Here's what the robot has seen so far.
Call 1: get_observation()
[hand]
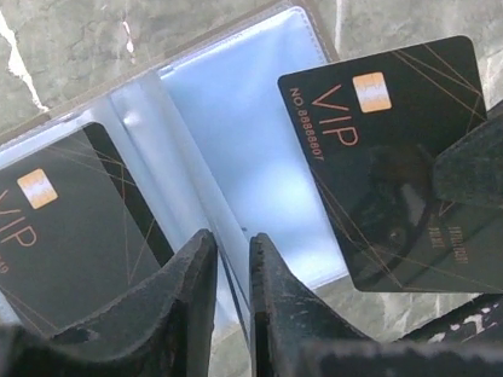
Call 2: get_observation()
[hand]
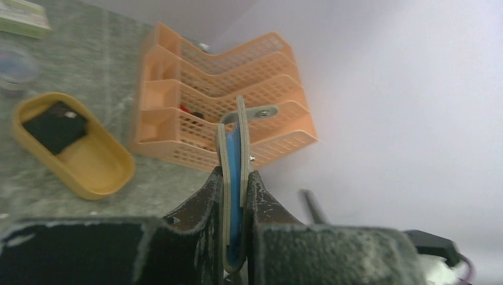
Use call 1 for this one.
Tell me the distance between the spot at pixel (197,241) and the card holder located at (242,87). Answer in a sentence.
distance from the spot at pixel (197,241) to the card holder located at (242,87) is roughly 7.4 cm
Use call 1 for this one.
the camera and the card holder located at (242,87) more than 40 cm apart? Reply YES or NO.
NO
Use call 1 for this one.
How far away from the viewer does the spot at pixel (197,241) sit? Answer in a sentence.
The distance from the camera to the spot at pixel (197,241) is 13.3 cm.
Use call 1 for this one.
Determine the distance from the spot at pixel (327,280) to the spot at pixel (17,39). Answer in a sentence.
Measured point to point, the spot at pixel (327,280) and the spot at pixel (17,39) are 14.2 cm apart.
